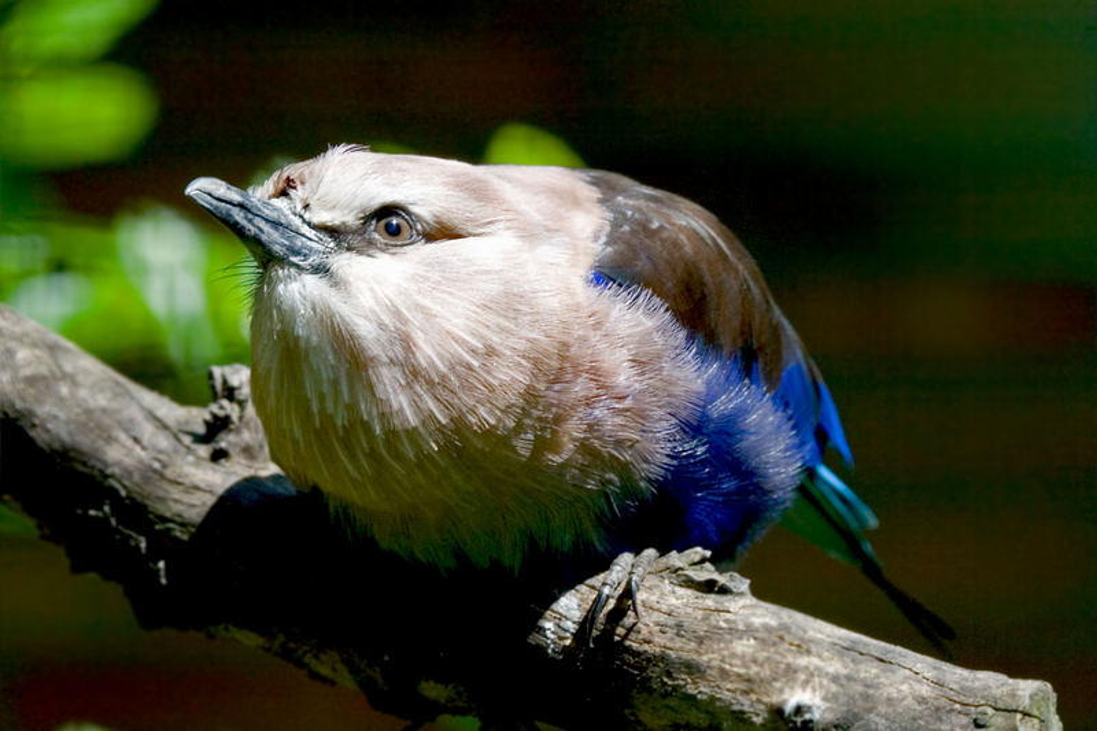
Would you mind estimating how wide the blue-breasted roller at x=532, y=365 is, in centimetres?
roughly 10.0 cm
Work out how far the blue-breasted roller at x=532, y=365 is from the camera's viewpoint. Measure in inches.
roughly 16.1 in
